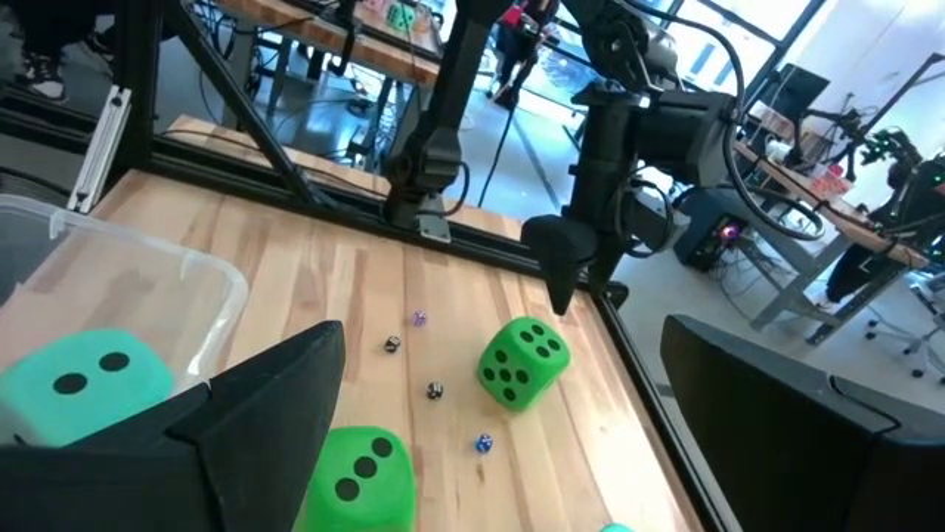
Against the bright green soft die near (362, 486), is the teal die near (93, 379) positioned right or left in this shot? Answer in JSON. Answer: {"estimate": "left"}
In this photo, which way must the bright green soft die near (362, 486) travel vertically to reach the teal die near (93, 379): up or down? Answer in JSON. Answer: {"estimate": "up"}
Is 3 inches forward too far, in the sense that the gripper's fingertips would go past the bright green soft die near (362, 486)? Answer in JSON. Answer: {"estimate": false}
